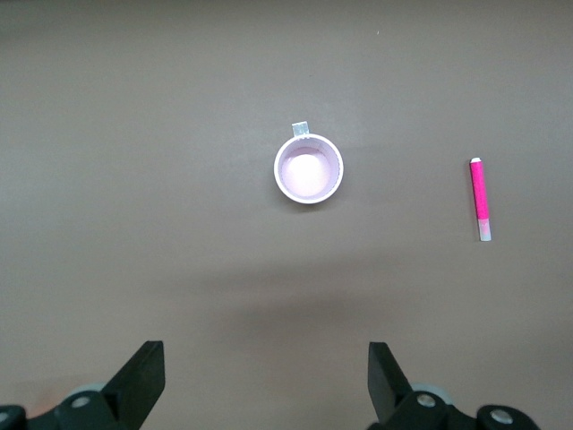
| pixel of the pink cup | [309, 169] |
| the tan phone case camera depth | No tan phone case in view |
